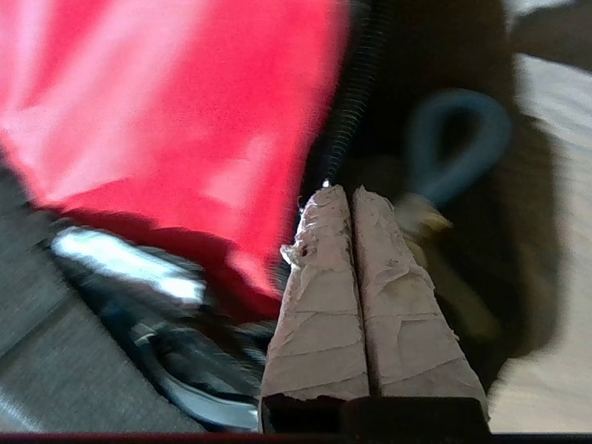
Query: What depth does the camera see the spot at (x=0, y=416) at? Tell me briefly.
Result: Estimated at 59.3 centimeters.
Query: What's the depth of the spot at (x=534, y=413) in this frame? Tell me briefly.
Result: Maybe 33.2 centimeters.
Query: Is the spot at (x=446, y=20) less than 7.9 centimeters away from where the picture was taken? (Y/N)
Result: N
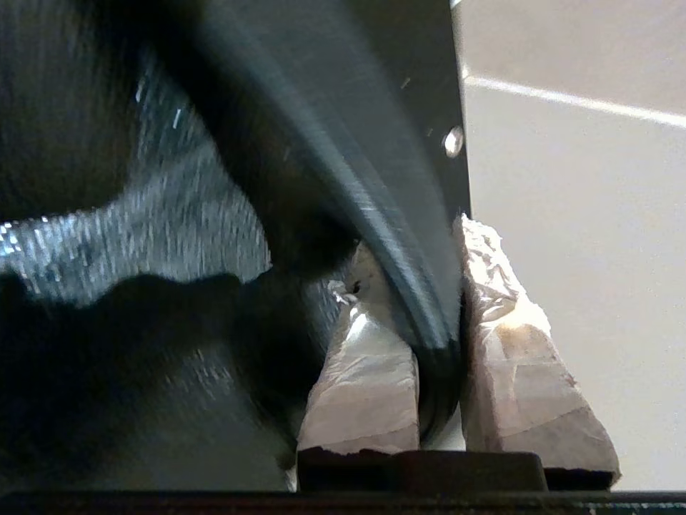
Query: What depth does the camera see the spot at (x=605, y=268) at? Tell me briefly.
Result: Estimated at 34.1 centimeters.
Query: What's the depth of the spot at (x=684, y=434) in this frame? Tell me briefly.
Result: Maybe 28.6 centimeters.
Query: Is the spot at (x=498, y=105) less than 98 centimeters away from where the picture was taken? (Y/N)
Result: Y
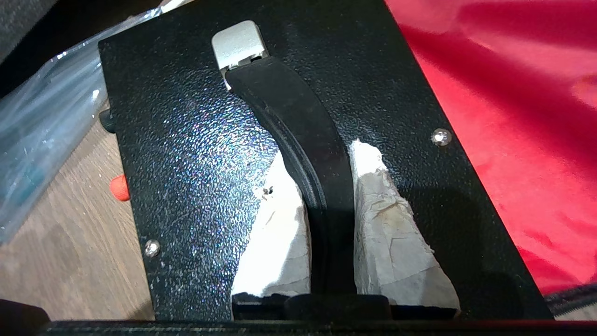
Query: What depth does the camera see the spot at (x=130, y=116) at? Tell me briefly.
Result: Estimated at 17.1 centimeters.
Query: What's the depth of the spot at (x=196, y=246) in this frame? Tell me briefly.
Result: Maybe 15.1 centimeters.
Query: Is the spot at (x=168, y=62) less than 24 centimeters away from where the picture was taken? (Y/N)
Result: Y
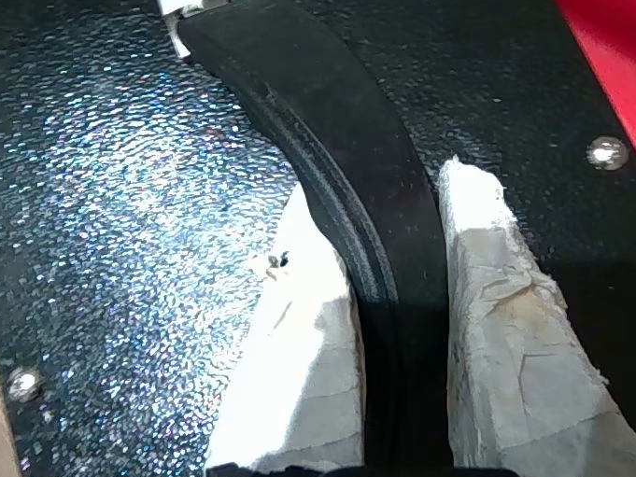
Query: What depth does the camera see the spot at (x=35, y=271) at? Tell me briefly.
Result: Estimated at 14.4 centimeters.
Query: What's the depth of the spot at (x=411, y=13) in this frame? Tell me briefly.
Result: Maybe 15.2 centimeters.
Query: Is the spot at (x=47, y=465) less than 30 centimeters away from where the picture was taken? (Y/N)
Result: Y
